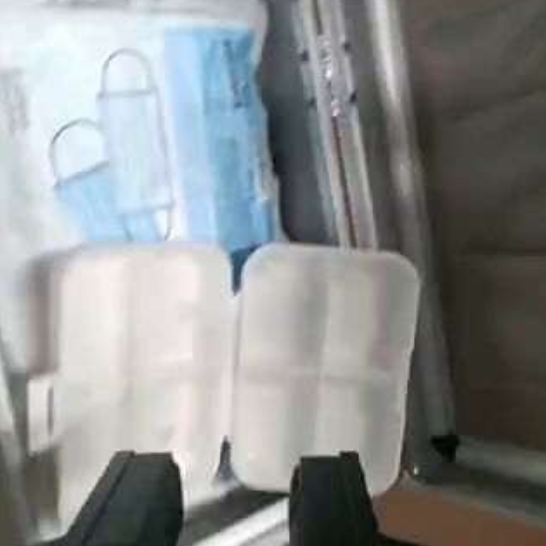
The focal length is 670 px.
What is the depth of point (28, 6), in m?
0.233
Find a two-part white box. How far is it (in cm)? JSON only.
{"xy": [323, 345], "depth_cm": 28.4}
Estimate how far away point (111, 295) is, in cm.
25.1
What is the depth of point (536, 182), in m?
0.257
